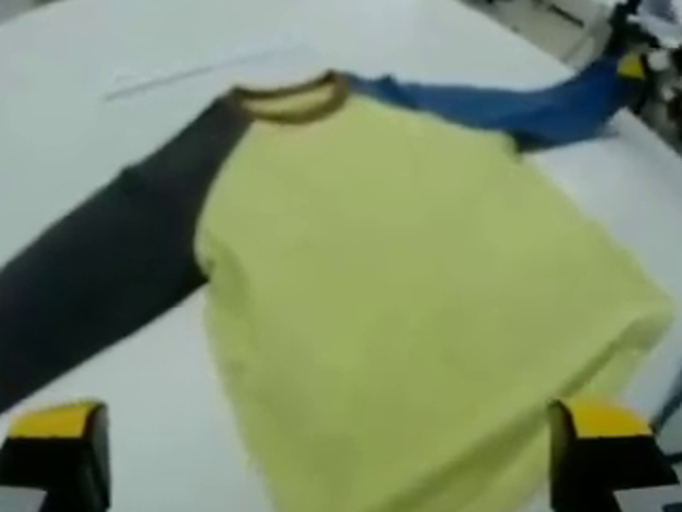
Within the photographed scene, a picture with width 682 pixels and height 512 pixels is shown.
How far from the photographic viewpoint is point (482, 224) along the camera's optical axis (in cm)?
32.6

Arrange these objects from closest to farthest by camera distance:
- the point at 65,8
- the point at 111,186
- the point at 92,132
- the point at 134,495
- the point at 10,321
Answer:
the point at 134,495, the point at 10,321, the point at 111,186, the point at 92,132, the point at 65,8

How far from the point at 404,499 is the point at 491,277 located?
173 mm

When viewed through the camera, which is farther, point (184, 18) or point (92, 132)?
point (184, 18)

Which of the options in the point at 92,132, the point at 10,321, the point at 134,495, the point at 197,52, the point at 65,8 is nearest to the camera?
the point at 134,495

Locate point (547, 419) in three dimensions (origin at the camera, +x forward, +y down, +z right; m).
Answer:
(0.229, 0.109, 0.137)

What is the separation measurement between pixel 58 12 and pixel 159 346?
828 mm

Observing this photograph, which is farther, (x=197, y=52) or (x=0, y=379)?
(x=197, y=52)

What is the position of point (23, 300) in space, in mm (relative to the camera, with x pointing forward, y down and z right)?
(231, 37, -232)

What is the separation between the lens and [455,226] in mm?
322

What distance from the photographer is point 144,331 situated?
9.41 inches

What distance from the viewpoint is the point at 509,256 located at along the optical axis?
12.15 inches

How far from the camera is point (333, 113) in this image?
395 mm

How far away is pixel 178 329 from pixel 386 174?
214 millimetres

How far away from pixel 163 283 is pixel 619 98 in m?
0.611

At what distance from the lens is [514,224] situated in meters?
0.332

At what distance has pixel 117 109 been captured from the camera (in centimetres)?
37.9

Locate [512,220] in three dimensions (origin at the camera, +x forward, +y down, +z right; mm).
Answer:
(335, -30, 152)

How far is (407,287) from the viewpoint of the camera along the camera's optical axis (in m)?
0.280

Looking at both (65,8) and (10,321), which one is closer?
(10,321)

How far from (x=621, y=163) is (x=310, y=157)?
0.413 m

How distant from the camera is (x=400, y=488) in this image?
19.7 cm

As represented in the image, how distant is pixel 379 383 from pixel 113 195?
0.257 meters
